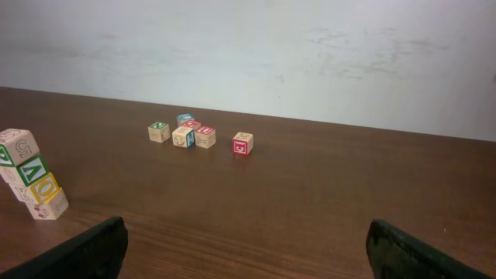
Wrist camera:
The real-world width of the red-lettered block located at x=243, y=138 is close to four centimetres.
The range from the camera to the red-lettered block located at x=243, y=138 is forty-seven centimetres.
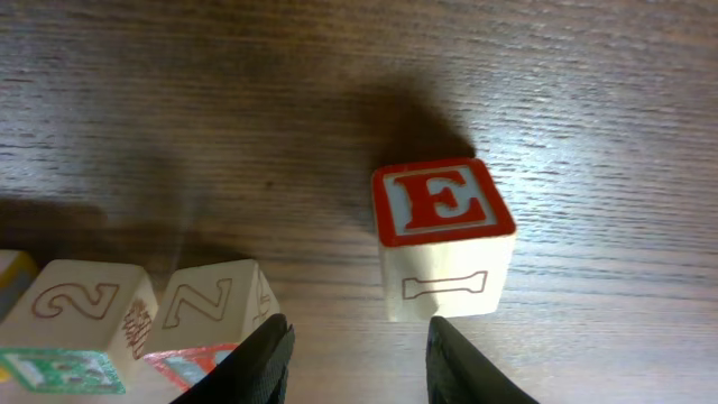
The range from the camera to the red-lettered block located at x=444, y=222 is nine centimetres.
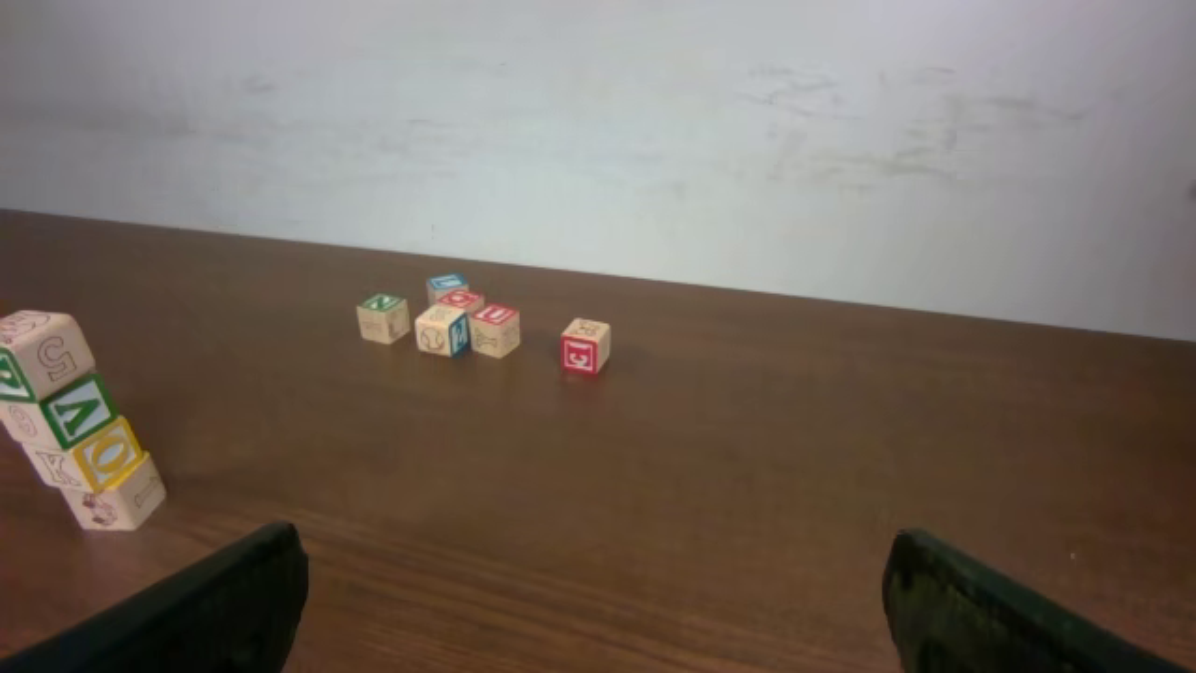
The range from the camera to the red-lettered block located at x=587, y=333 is forty-seven centimetres.
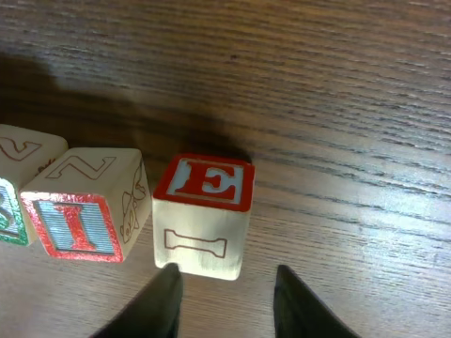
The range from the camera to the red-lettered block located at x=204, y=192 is nine centimetres.
